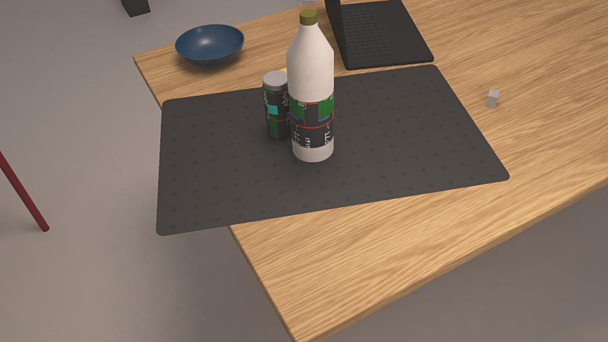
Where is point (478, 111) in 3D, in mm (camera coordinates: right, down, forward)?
(400, -136, 1125)

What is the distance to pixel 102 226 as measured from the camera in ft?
6.159

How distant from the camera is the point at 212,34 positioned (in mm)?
1373

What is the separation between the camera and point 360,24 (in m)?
1.406

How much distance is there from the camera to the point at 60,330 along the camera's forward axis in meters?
1.577

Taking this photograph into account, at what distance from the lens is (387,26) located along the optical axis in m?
1.394

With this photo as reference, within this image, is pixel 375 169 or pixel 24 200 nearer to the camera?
pixel 375 169

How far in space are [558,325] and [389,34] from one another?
1029 millimetres

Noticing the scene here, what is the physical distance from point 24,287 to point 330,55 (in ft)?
4.714

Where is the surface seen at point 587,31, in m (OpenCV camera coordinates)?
(0.779, -0.384, 1.354)

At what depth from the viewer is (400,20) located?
4.647 ft

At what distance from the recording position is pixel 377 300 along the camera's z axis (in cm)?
79.4

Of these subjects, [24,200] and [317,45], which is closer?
[317,45]

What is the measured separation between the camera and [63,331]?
157.3 cm

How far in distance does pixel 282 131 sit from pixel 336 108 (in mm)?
163

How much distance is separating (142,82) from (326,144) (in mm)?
1831

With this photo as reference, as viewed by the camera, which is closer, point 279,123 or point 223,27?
point 279,123
